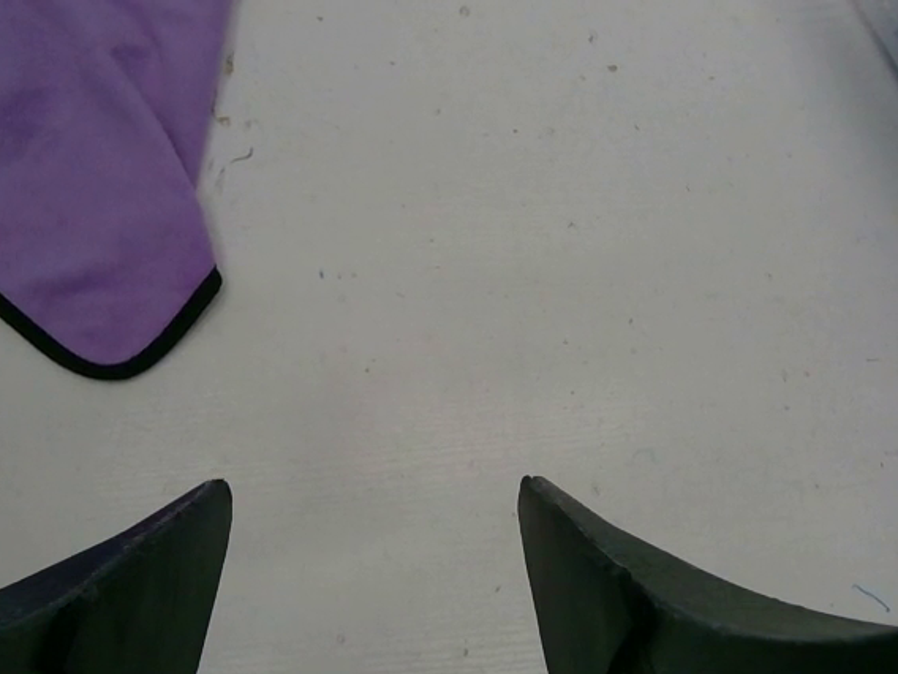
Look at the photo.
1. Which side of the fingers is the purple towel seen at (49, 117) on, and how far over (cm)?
left by 20.3
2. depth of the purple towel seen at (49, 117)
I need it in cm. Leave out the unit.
36.0
